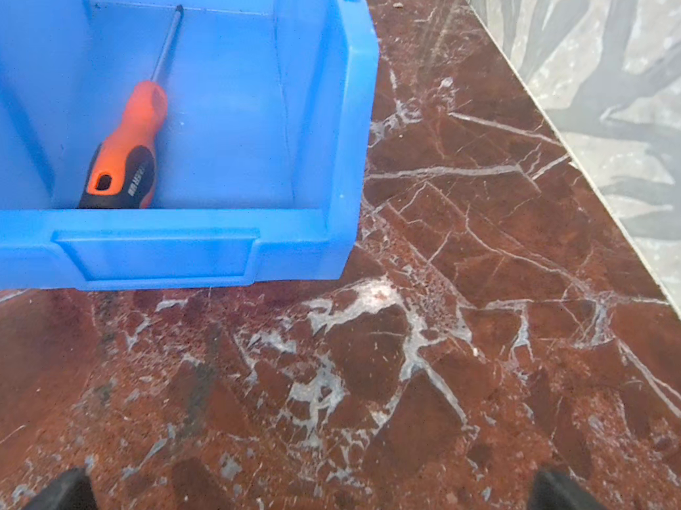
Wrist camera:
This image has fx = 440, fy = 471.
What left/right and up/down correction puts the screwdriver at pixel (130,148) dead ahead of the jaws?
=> left: 3.2 inches and up: 1.1 inches
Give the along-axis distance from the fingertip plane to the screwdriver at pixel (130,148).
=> approximately 5.8 inches
